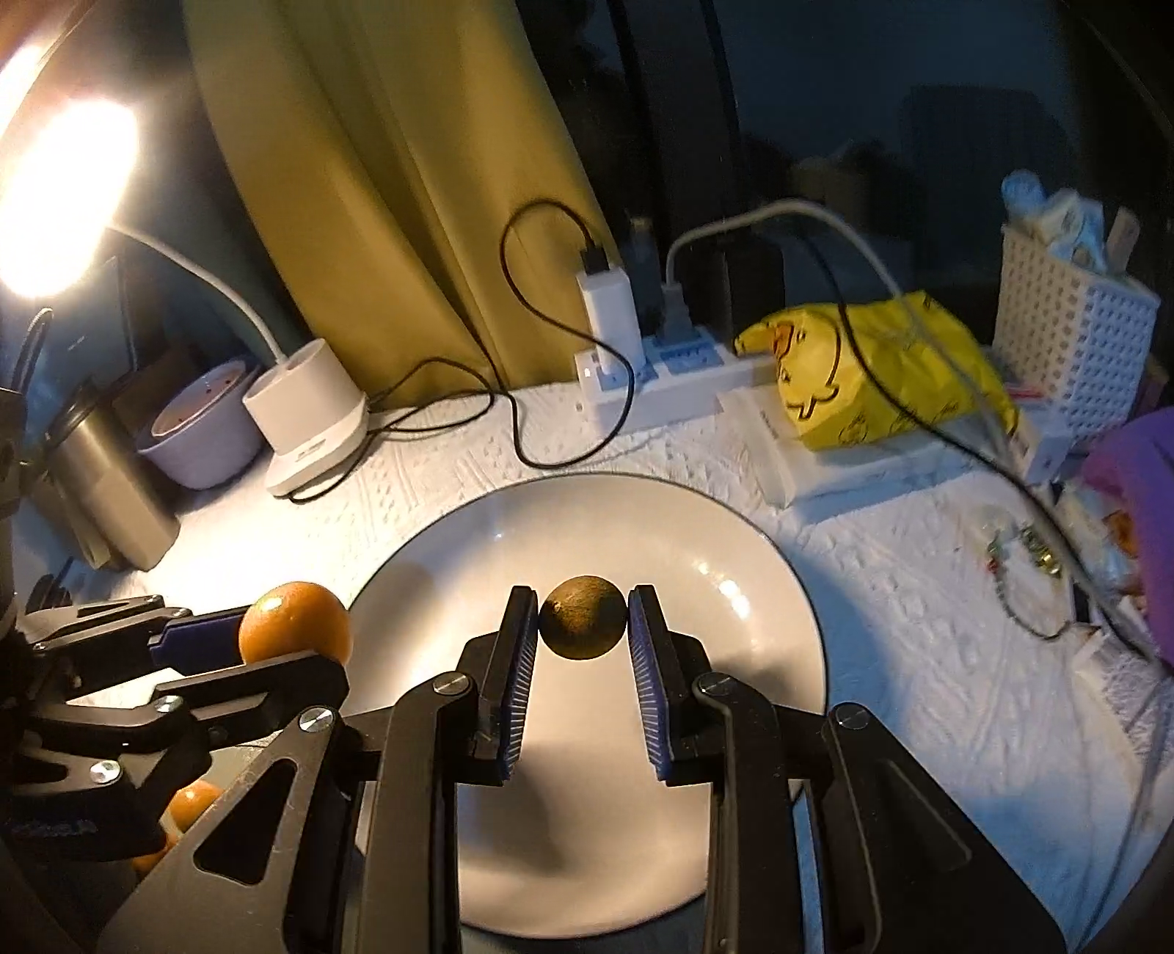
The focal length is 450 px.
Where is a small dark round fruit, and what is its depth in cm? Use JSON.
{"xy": [584, 618], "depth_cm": 11.4}
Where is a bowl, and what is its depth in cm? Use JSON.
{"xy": [202, 426], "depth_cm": 27.3}
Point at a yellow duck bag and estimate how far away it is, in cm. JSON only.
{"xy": [899, 355], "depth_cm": 16.0}
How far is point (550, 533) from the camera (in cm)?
19.6
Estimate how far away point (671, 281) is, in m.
0.259
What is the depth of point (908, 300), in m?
0.196
